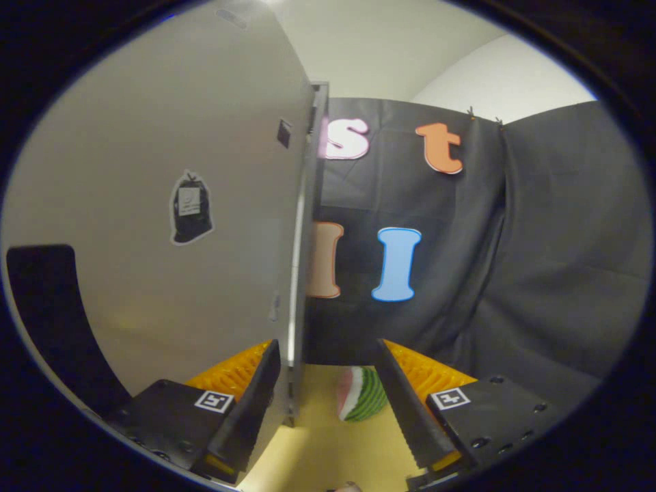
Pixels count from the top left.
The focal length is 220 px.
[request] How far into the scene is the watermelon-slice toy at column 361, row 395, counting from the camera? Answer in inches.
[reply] The distance between the lens and the watermelon-slice toy at column 361, row 395 is 17.8 inches.
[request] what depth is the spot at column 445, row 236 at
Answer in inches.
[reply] Seen from the camera, the spot at column 445, row 236 lies at a depth of 25.0 inches.
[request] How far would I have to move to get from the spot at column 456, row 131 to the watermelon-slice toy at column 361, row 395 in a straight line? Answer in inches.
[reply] A straight line from the spot at column 456, row 131 to the watermelon-slice toy at column 361, row 395 would be 39.6 inches long.
